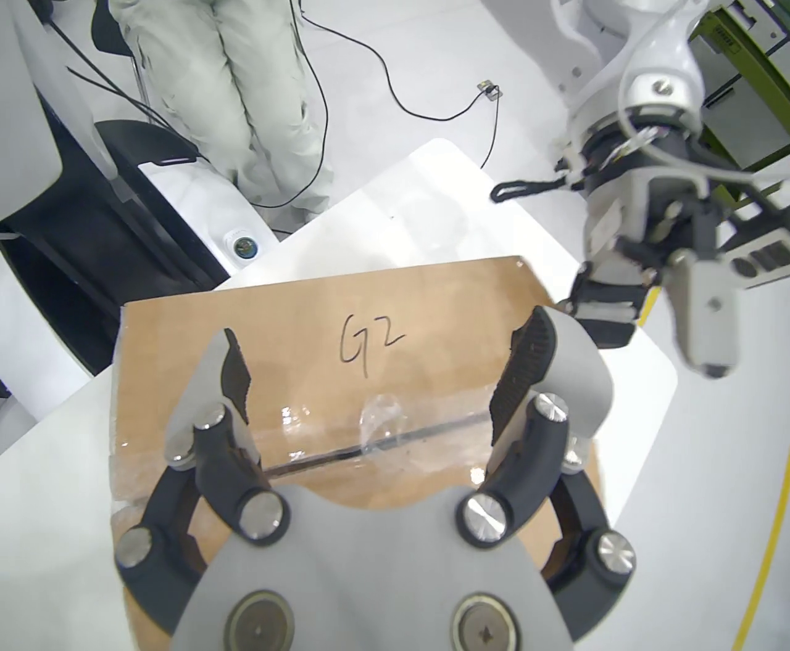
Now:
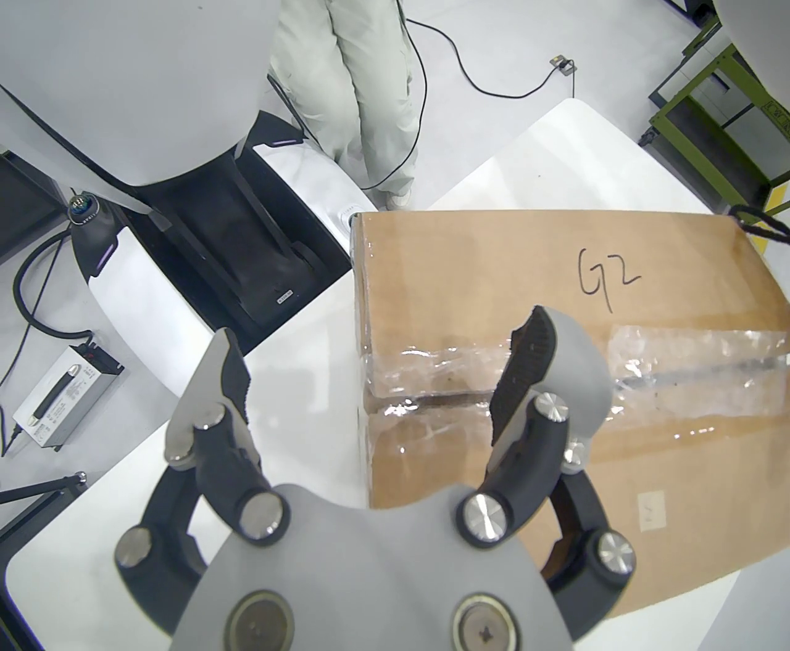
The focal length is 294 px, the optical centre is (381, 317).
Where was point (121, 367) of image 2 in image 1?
[9, 391]
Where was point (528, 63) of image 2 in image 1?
[458, 86]
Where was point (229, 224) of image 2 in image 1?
[105, 247]
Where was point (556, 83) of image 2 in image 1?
[481, 108]
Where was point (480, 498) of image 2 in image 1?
on the gripper
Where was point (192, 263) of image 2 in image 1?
[67, 287]
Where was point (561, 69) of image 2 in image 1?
[488, 94]
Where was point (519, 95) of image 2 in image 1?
[444, 118]
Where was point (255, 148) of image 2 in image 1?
[141, 166]
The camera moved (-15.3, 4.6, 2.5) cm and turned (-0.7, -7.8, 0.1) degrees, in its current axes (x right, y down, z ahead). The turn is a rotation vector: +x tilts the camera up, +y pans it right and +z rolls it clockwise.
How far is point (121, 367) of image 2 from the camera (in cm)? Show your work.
In image 1: (9, 391)
Lens distortion: too large to triangulate
Depth by eye ≈ 79.7 cm
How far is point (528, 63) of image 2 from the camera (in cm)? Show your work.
In image 1: (458, 86)
Lens distortion: too large to triangulate
Depth by eye ≈ 129.5 cm
